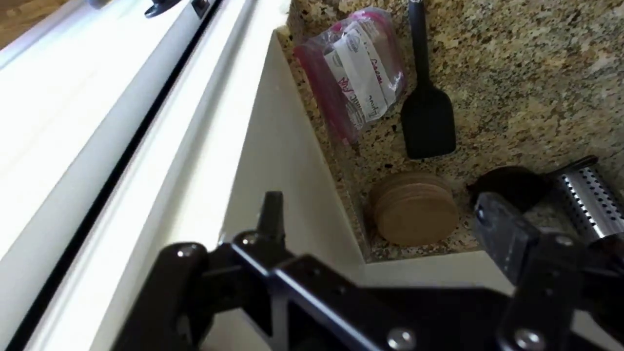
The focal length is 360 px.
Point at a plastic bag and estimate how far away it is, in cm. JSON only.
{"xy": [349, 57], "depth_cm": 51.9}
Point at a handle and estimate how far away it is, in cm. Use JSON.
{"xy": [419, 28], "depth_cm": 55.2}
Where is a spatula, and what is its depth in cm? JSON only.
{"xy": [427, 121], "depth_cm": 68.1}
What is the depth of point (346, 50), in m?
0.513
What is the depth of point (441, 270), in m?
0.854
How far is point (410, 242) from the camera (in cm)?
86.8
